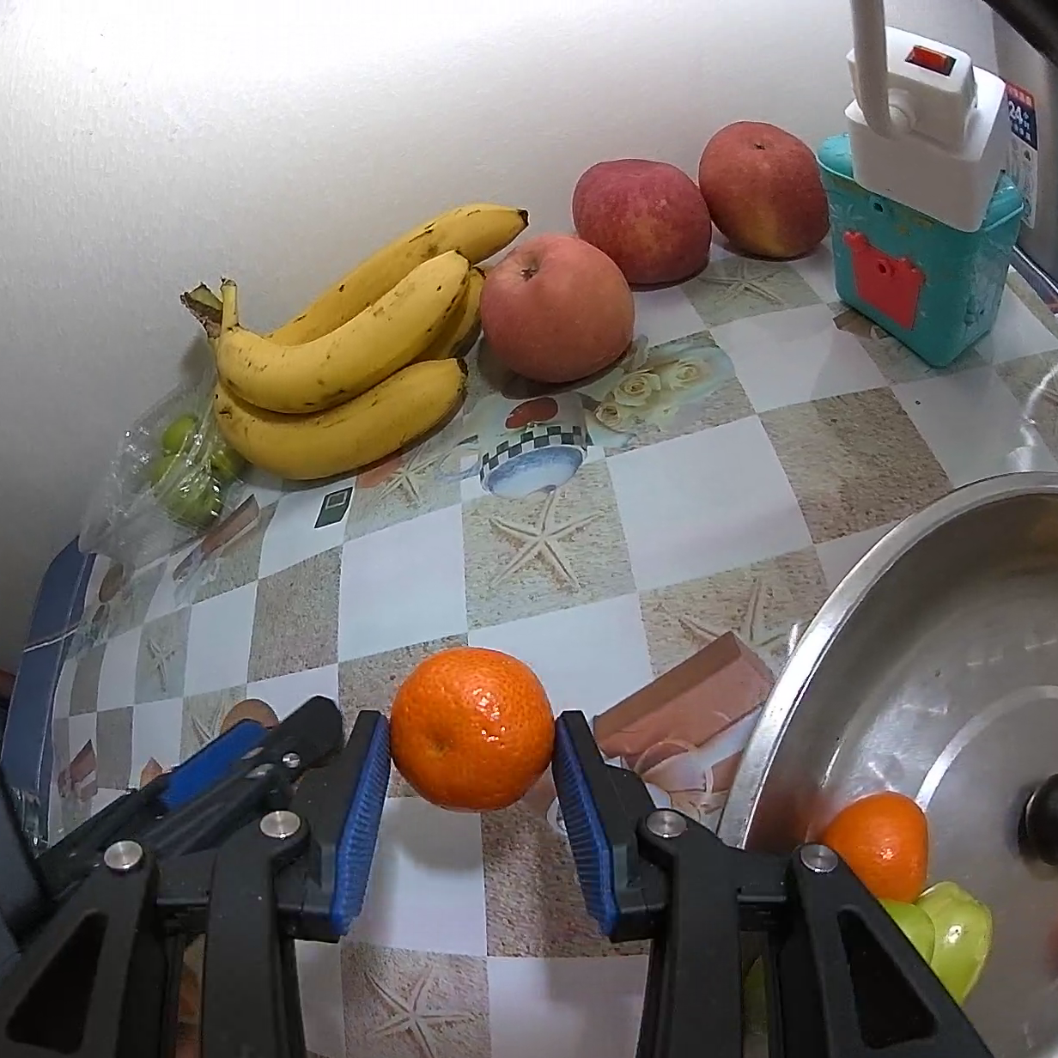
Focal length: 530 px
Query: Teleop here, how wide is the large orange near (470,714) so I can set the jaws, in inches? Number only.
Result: 1.5
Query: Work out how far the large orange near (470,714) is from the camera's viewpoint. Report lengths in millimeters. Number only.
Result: 109
